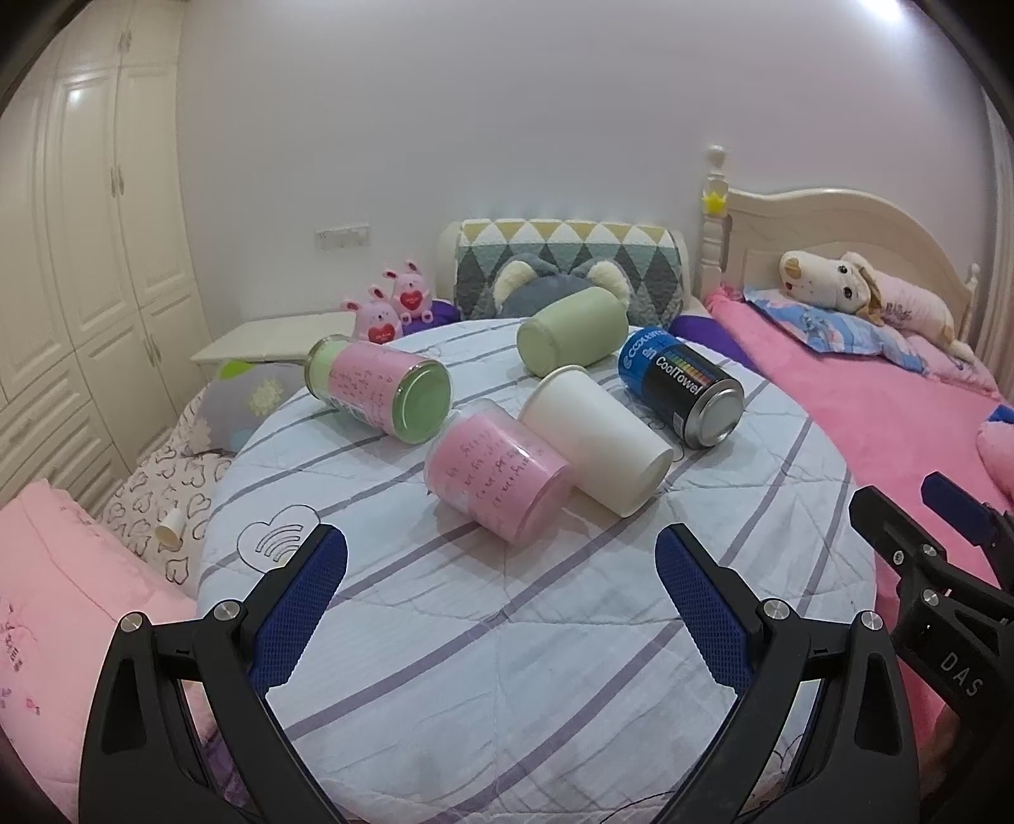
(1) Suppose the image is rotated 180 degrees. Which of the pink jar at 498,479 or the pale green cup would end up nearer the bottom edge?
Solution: the pale green cup
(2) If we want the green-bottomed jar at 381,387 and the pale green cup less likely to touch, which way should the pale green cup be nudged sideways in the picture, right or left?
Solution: right
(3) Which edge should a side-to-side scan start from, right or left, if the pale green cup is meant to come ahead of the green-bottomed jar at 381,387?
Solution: right
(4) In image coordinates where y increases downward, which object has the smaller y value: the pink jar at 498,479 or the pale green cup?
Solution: the pale green cup
